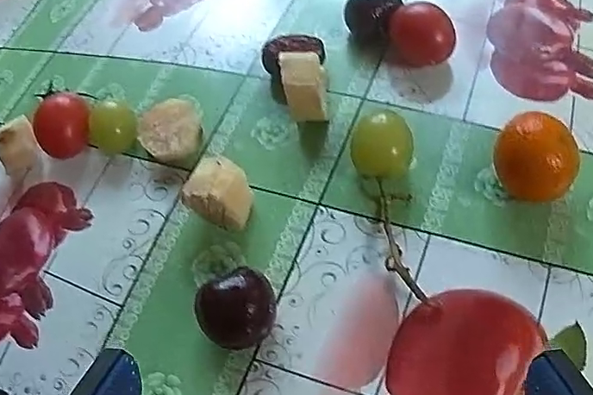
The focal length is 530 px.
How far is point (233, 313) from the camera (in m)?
0.179
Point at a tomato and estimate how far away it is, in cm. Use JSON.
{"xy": [63, 116], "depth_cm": 23.2}
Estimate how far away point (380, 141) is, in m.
0.206
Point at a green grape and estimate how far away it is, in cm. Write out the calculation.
Location: (379, 147)
Edge pixels: (381, 110), (381, 178)
Span in pixels = 178 - 110 = 68 px
Real span ≈ 2.7 cm
Distance from the camera = focal length · real span / span in pixels = 530 · 2.7 / 68 = 21.0 cm
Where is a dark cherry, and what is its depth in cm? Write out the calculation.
Location: (235, 307)
Edge pixels: (199, 326), (274, 294)
Span in pixels = √((274 - 199)² + (326 - 294)²) = 82 px
Real span ≈ 2.9 cm
Distance from the camera = focal length · real span / span in pixels = 530 · 2.9 / 82 = 18.7 cm
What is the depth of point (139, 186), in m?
0.235
